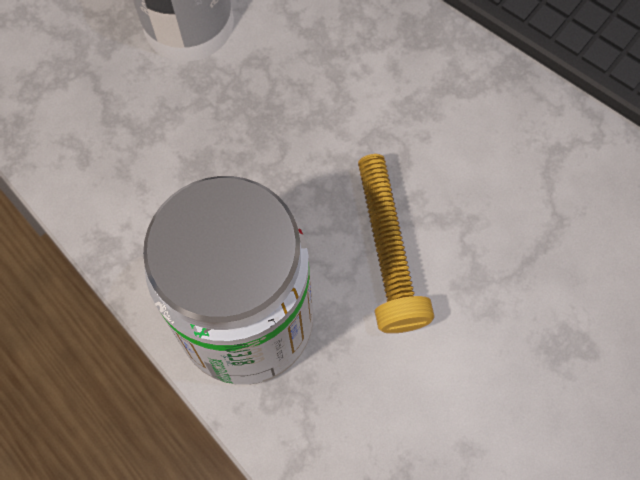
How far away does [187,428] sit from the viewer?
4.400ft

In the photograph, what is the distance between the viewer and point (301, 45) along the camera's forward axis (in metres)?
0.556

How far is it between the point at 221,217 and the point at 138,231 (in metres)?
0.137

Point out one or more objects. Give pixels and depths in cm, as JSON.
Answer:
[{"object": "bolt", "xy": [391, 254], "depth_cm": 48.4}]

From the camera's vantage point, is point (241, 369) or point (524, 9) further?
point (524, 9)

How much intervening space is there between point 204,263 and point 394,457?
0.516 feet

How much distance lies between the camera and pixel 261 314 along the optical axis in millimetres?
382

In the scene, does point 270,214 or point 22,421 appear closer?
point 270,214

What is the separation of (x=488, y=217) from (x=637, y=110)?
0.107 meters

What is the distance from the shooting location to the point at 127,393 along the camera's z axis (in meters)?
1.362

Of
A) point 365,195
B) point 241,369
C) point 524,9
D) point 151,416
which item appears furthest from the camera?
point 151,416

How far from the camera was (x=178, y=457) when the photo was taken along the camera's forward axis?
52.21 inches

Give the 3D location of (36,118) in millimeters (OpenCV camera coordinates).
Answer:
(-169, -73, 541)

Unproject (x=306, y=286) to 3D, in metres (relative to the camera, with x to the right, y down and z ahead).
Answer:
(-0.006, 0.021, 0.410)

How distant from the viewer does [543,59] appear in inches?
21.32

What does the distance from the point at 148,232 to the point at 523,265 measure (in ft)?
0.717

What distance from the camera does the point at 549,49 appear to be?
21.11 inches

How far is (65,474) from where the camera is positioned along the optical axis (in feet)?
4.331
